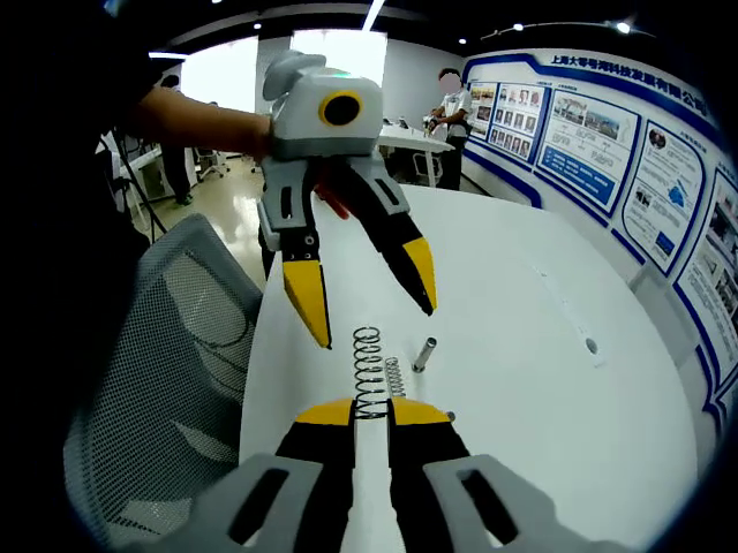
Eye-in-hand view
The spot at pixel (369,298) has a depth from the camera of 372 millimetres.
The camera's distance to the spot at pixel (218,172) is greater than its distance to the spot at pixel (471,342) by 2808 millimetres.
The estimated depth of the spot at pixel (291,343) from the camera is 296 millimetres.
When the spot at pixel (202,196) and the spot at pixel (262,356) are compared by camera distance, the farther is the spot at pixel (202,196).
The z-distance from the camera to the spot at pixel (445,300) is 389 millimetres.
The vector from the spot at pixel (218,172) to the spot at pixel (291,343) has a length of 4252 millimetres.
